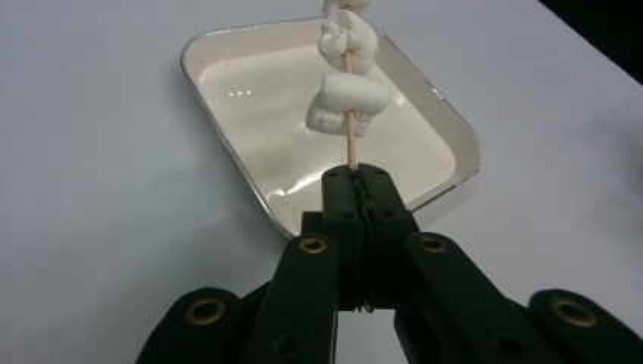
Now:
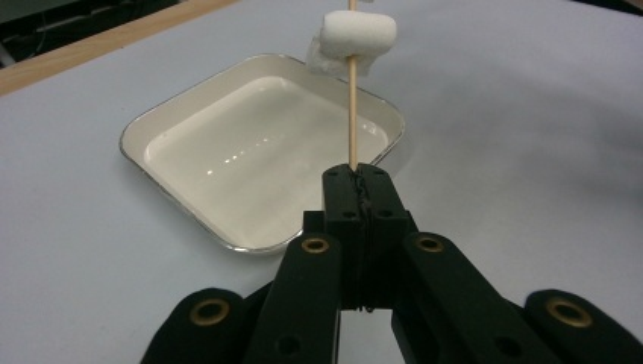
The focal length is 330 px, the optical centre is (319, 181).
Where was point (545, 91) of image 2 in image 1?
[606, 176]
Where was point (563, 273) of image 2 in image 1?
out of view
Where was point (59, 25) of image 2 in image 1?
out of view
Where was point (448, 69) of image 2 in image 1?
[524, 114]
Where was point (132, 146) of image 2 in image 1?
[192, 63]
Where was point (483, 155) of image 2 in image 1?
[537, 220]
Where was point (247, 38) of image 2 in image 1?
out of view
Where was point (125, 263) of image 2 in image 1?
[150, 196]
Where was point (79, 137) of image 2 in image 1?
[128, 24]
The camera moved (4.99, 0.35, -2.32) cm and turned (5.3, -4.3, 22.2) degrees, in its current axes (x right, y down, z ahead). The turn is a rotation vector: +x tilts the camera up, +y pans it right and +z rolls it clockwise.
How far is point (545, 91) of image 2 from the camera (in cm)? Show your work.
Same point in image 1: (606, 176)
Lens distortion: small
Without the rotation = (606, 176) rotated by (-5.3, 4.3, -22.2) degrees = (629, 87)
Parallax in x = 629 - 545 = 84 px
Pixels from centre = 629 - 319 = 310 px
Depth = (focal length * move right - pixels from centre * move ahead) / parallax = (330 * 4.99 - 310 * (-2.32)) / 84 = (1646.7 - (-719.2)) / 84 = 2365.9 / 84 = 28.2 cm
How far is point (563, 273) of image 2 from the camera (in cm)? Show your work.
Same point in image 1: out of view, so can't triangulate
Depth ~ 17.3 cm
